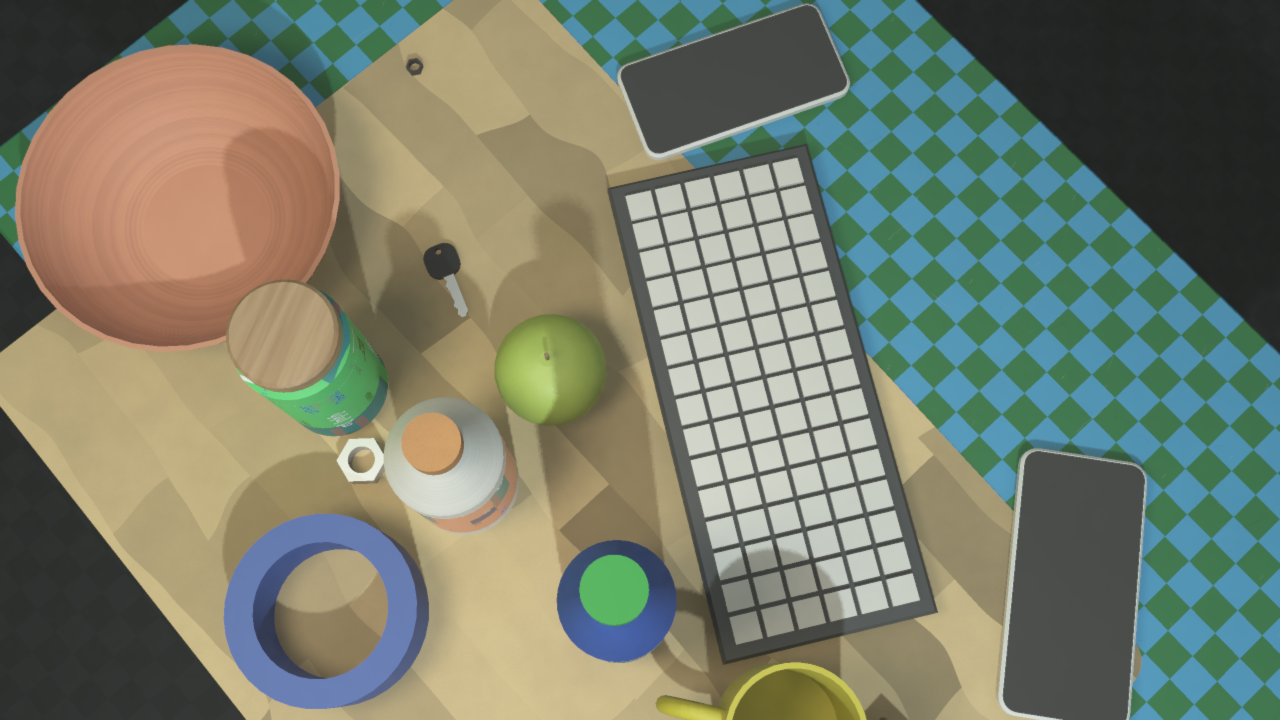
Which is at a greater distance from the camera, point [229, 717] or point [61, 282]? Answer: Point [229, 717]
How far from the camera would you say the key at [446, 271] is? A rough figure will do. Say it as you would aloud. Answer: Eight hundred sixty-five millimetres
Report the depth value at the keyboard at [769, 405]. A rough figure will do. Say it as you would aloud. Answer: Eight hundred thirty-seven millimetres
Please report the distance between the lens and the phone at [1072, 588]. A rough figure will do. Say it as you would aloud. Answer: Eight hundred nineteen millimetres
